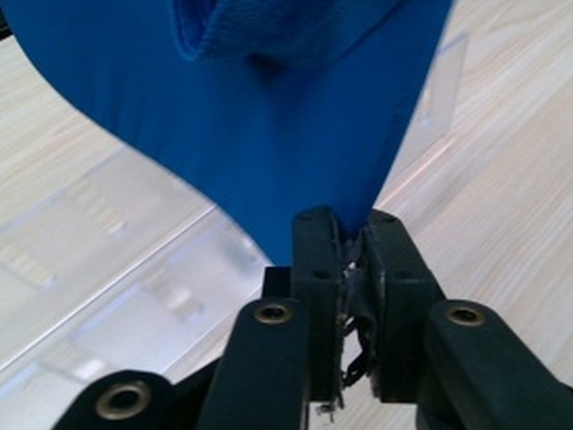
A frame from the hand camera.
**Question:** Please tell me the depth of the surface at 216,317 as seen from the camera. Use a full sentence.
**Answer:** Along the camera's viewing axis, the surface at 216,317 is 0.213 m out.

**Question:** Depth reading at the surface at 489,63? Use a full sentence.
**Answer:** The surface at 489,63 has a depth from the camera of 0.310 m.

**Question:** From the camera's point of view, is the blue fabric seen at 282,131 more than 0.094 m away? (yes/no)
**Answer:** Yes

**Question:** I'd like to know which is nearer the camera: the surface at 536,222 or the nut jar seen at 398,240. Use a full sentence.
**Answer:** I can't tell, because I don't see any nut jar.

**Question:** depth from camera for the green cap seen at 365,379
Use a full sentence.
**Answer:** I can't tell, because I don't see any green cap.

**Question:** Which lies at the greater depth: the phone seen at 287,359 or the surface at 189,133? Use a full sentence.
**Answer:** This photo doesn't show any phone.

